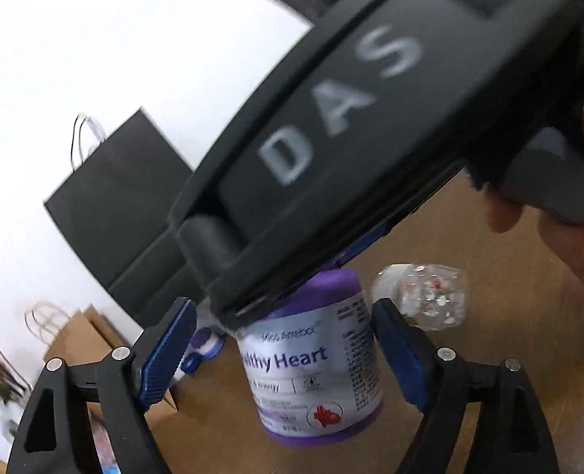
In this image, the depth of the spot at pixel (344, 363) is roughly 4 in.
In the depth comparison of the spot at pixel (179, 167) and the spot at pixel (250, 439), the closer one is the spot at pixel (250, 439).
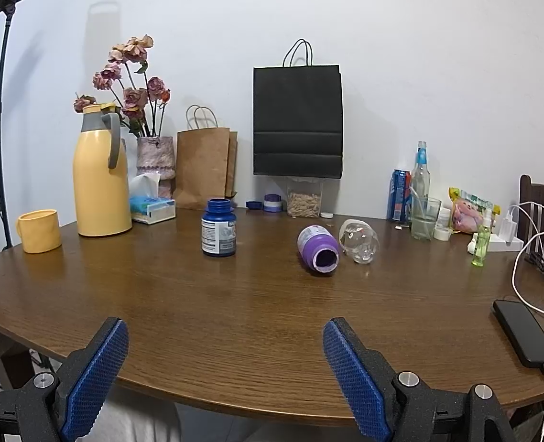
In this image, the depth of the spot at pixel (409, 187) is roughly 34 in.
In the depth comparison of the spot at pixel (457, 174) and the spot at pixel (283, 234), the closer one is the spot at pixel (283, 234).
